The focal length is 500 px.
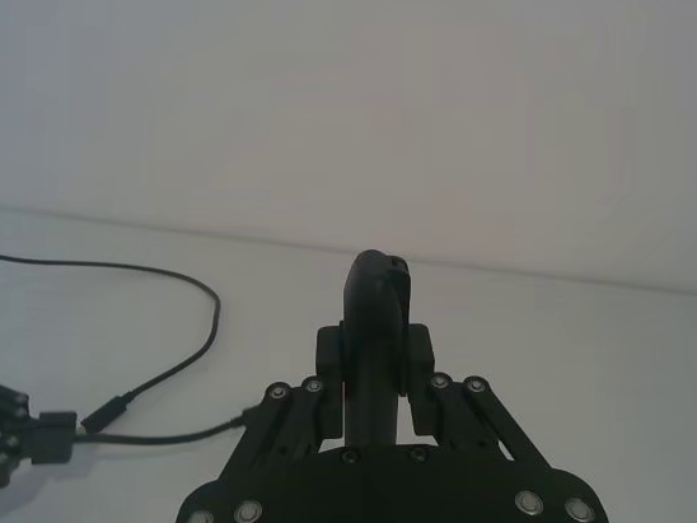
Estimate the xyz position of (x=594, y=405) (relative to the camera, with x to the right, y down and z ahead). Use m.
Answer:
(0.171, 0.100, 0.345)

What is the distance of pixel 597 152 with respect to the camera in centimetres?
45.7

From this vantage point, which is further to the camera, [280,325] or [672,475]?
[280,325]

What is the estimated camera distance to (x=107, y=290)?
1.552 ft

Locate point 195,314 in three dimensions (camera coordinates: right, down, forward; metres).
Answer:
(-0.133, 0.046, 0.436)

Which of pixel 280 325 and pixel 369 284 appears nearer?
pixel 369 284

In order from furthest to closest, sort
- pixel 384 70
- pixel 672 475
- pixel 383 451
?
pixel 384 70, pixel 672 475, pixel 383 451

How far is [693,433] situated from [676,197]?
9.12 inches

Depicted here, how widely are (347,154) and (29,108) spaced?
394 millimetres

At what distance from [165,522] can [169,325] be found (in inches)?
7.44

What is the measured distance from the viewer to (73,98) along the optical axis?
1.870ft

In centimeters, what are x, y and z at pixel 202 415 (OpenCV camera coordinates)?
(-9.5, 10.0, 32.9)

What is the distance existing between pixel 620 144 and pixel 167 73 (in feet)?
1.498

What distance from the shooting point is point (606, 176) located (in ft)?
1.529

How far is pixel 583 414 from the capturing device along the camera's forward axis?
1.108ft

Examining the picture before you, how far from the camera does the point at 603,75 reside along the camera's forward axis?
424 millimetres

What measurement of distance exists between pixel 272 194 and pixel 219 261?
0.332 ft

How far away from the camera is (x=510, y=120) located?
463mm

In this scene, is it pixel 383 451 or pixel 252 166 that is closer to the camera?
pixel 383 451

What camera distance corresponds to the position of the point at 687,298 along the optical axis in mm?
468

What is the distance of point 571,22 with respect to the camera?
41.0 centimetres

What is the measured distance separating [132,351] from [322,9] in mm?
342

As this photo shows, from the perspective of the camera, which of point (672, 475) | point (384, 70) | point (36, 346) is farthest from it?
point (384, 70)
